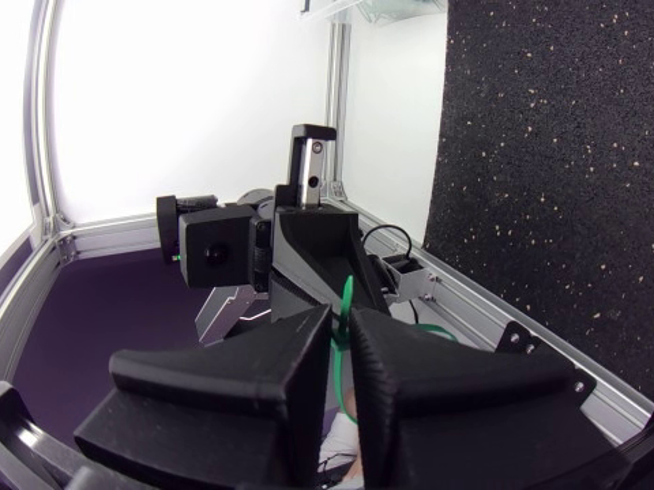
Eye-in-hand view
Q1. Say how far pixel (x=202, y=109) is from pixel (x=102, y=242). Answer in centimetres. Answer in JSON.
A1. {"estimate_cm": 40}

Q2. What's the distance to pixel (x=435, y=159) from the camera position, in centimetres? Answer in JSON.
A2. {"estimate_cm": 49}

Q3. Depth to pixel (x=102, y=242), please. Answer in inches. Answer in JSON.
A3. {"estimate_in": 24}

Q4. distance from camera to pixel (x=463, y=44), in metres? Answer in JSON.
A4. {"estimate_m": 0.36}

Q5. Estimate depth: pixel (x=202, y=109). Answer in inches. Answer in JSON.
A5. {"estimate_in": 25}

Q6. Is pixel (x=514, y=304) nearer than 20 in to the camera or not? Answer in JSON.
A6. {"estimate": true}

